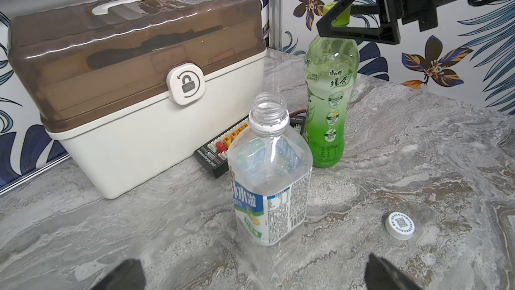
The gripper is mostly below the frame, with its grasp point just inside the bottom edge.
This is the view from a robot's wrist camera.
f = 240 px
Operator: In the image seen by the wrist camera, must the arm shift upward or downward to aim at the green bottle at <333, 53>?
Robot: up
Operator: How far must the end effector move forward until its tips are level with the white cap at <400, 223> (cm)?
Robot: 16.0 centimetres
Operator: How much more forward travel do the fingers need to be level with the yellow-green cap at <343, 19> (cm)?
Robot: 24.0 centimetres
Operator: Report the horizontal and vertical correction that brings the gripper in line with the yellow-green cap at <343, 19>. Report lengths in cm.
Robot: 10.0 centimetres right, 7.6 centimetres up
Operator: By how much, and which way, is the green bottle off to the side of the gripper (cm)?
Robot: 9.2 centimetres right
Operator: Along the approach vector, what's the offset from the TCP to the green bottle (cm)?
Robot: 23.5 centimetres
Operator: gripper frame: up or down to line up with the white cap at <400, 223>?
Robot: down
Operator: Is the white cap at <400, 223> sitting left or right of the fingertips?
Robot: right
